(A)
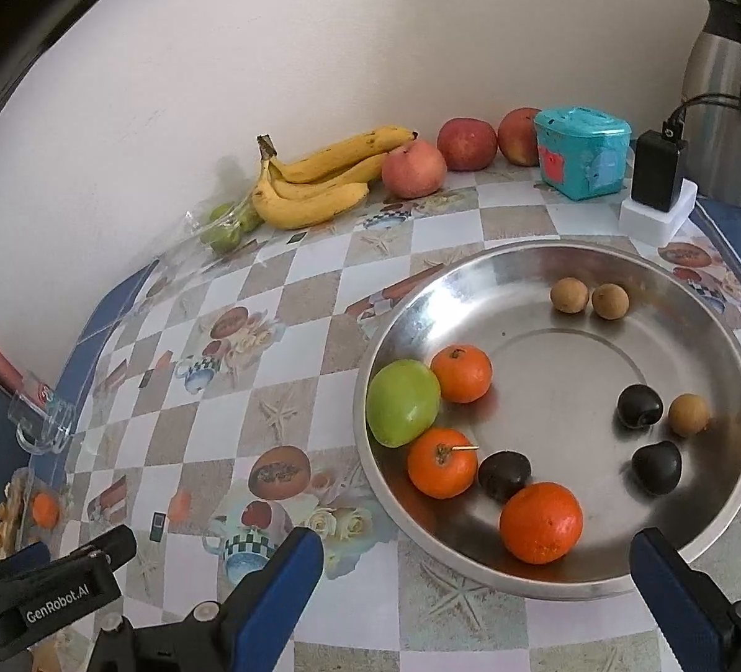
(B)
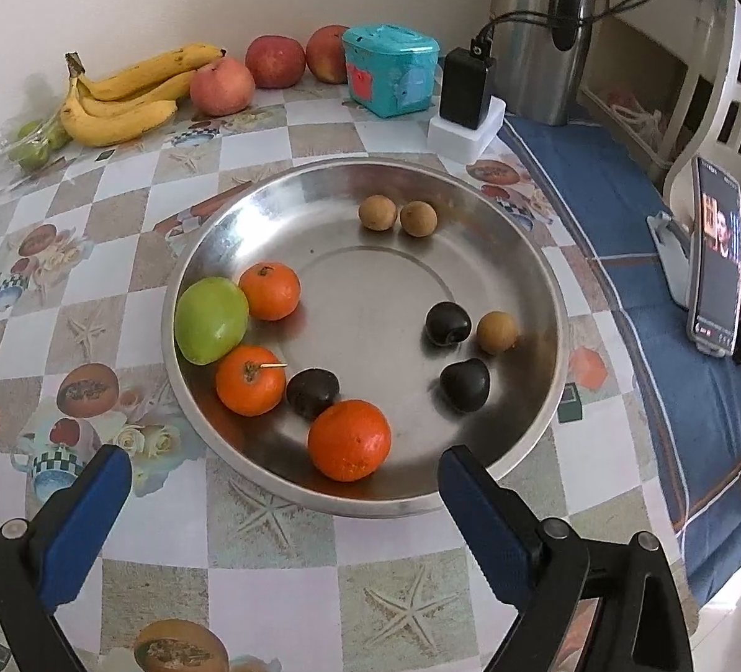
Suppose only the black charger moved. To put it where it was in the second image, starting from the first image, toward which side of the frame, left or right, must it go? left
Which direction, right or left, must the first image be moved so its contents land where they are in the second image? left
